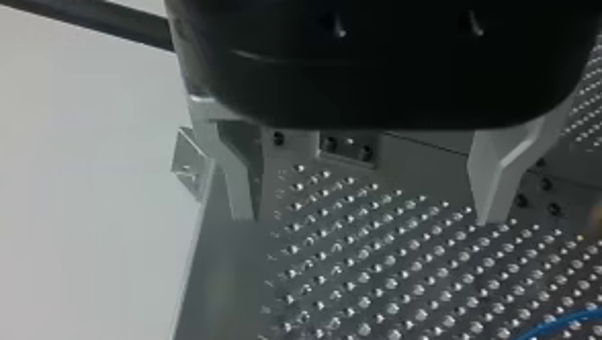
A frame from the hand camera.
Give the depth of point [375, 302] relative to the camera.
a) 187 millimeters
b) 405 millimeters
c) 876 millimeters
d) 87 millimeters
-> b)
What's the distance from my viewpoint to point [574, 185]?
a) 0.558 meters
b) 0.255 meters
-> a)
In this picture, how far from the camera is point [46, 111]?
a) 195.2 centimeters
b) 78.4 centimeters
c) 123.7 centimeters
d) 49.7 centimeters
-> d)
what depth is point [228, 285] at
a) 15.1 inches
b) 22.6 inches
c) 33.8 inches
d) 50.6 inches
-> a)
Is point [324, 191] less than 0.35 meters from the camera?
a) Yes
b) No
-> b)
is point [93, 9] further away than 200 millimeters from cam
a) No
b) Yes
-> b)
